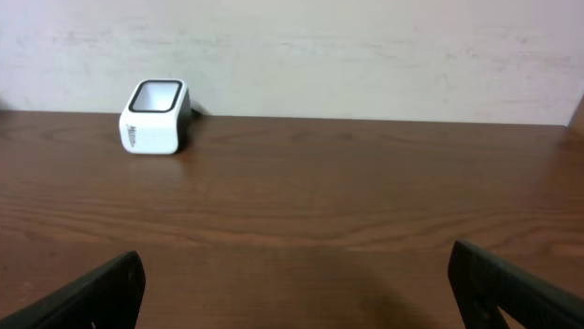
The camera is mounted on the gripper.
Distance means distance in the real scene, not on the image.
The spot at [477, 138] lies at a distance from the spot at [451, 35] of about 0.190 m.
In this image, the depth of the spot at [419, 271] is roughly 0.299 m.
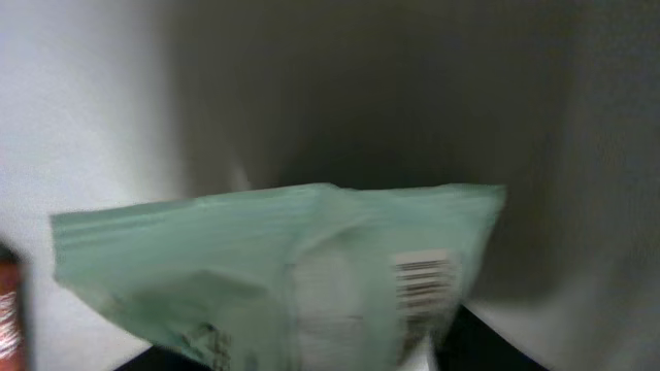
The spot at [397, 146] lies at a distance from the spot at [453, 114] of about 0.015 m.
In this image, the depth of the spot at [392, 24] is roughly 0.075 m.
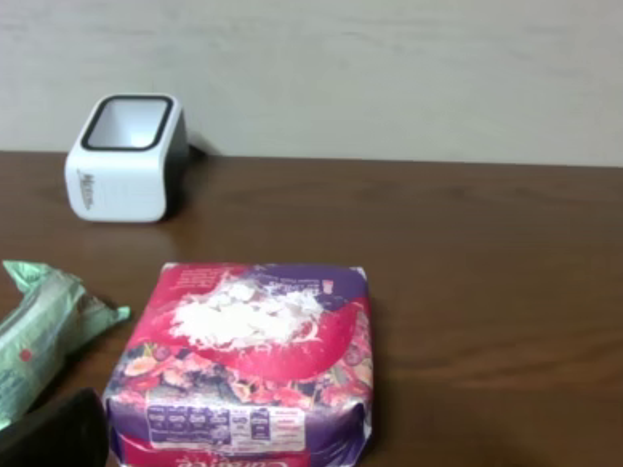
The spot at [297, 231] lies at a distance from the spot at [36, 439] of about 0.401 m.
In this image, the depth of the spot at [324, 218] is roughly 0.498 m.
